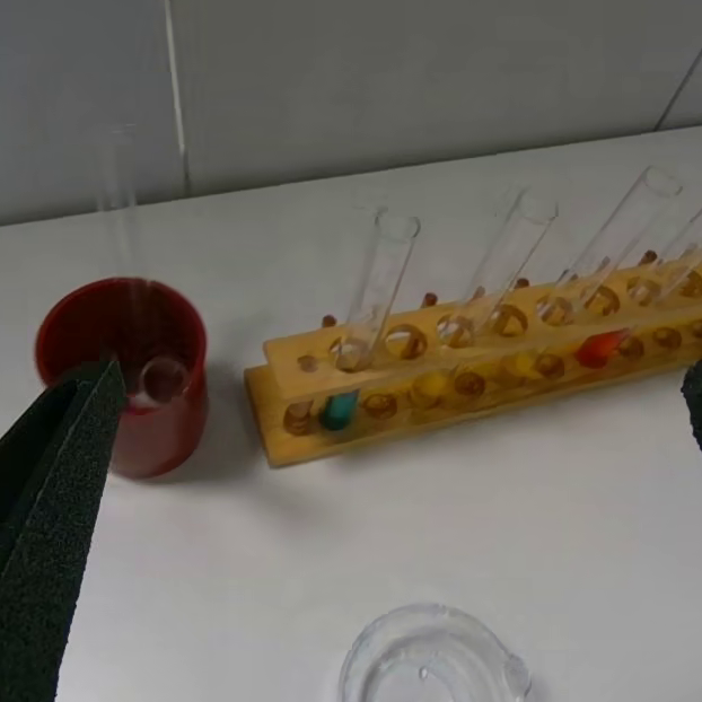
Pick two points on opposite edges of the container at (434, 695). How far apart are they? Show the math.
True size ≈ 10.4 cm
Edges: (337, 694), (531, 697)
Size in pixels = √((531 - 337)² + (697 - 694)²) = 194 px
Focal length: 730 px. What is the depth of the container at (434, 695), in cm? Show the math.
Depth = focal length × true size / size in pixels = 730 × 10.4 / 194 = 39.1 cm
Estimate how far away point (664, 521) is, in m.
0.45
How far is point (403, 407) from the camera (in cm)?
44.8
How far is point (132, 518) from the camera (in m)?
0.41
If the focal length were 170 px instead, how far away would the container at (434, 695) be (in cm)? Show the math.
Depth = focal length × true size / size in pixels = 170 × 10.4 / 194 = 9.1 cm
